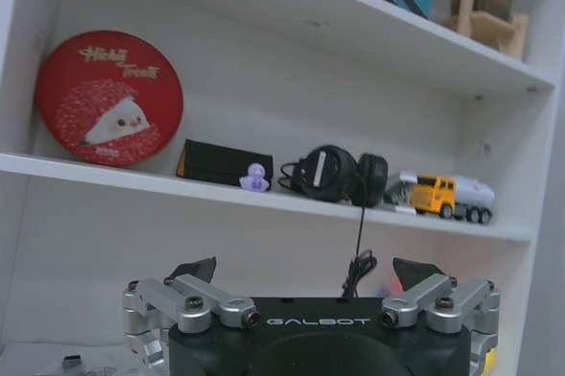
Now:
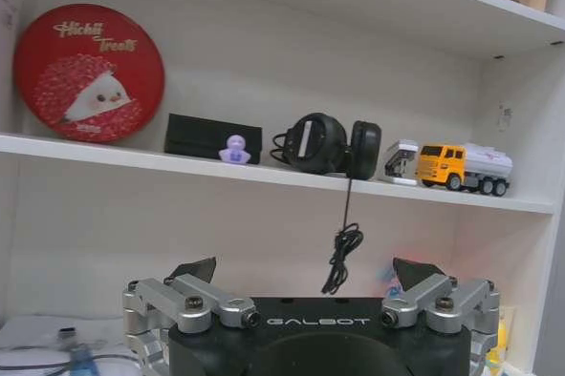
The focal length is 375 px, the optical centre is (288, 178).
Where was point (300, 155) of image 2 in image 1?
[315, 184]
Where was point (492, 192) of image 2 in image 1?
[479, 221]
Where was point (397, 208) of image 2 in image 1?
[388, 234]
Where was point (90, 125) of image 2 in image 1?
[109, 149]
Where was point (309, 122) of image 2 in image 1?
[323, 153]
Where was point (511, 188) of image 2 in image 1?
[494, 218]
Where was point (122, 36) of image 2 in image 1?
[145, 63]
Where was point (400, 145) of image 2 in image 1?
[400, 176]
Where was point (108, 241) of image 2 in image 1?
[113, 265]
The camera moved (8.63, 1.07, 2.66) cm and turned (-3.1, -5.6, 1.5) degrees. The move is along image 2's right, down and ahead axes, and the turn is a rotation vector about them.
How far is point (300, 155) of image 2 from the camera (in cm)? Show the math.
In image 1: (315, 184)
Lens distortion: small
With the camera's turn undone = (315, 184) rotated by (3.1, 5.6, -1.5) degrees = (352, 162)
Parallax in x = 352 - 300 = 52 px
Pixels from centre = 352 - 288 = 64 px
Depth = (focal length * move right - pixels from centre * move ahead) / parallax = (375 * 8.63 - 64 * 2.66) / 52 = (3236.25 - 170.24) / 52 = 3066.01 / 52 = 59.0 cm
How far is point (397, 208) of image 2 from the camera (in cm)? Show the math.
In image 1: (388, 234)
Lens distortion: small
With the camera's turn undone = (388, 234) rotated by (3.1, 5.6, -1.5) degrees = (429, 212)
Parallax in x = 429 - 397 = 32 px
Pixels from centre = 429 - 288 = 141 px
Depth = (focal length * move right - pixels from centre * move ahead) / parallax = (375 * 8.63 - 141 * 2.66) / 32 = (3236.25 - 375.06) / 32 = 2861.19 / 32 = 89.4 cm
